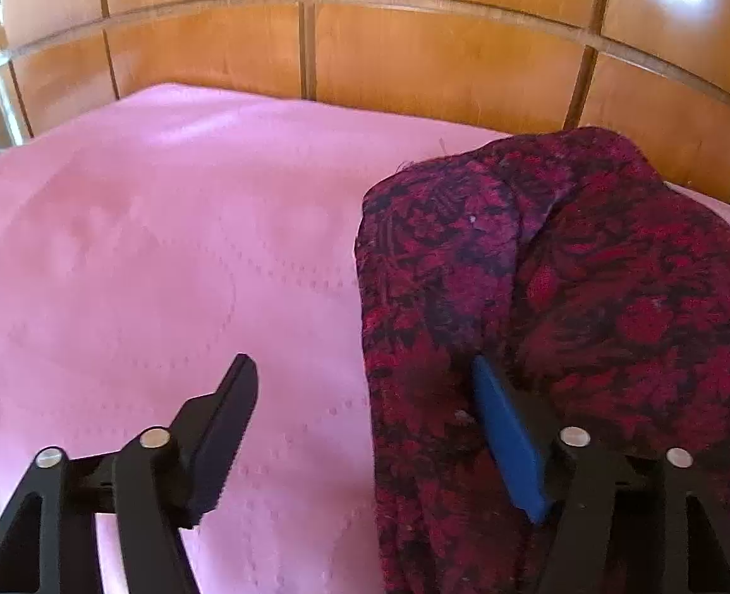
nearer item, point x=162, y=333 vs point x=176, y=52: Point x=162, y=333.
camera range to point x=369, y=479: 17.3 cm.
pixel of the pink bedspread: x=124, y=247
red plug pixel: Not visible.
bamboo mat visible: No.
